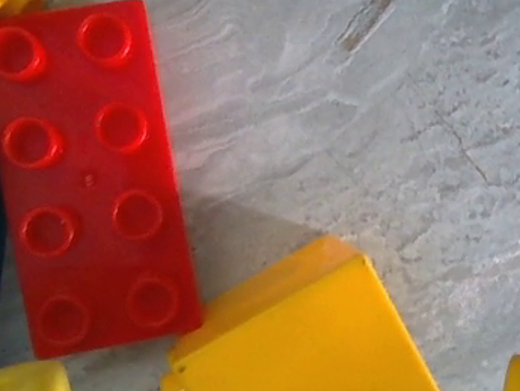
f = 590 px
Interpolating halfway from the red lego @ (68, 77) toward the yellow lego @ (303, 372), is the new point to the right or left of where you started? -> Right
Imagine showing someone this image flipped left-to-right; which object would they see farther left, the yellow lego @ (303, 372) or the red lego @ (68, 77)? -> The yellow lego
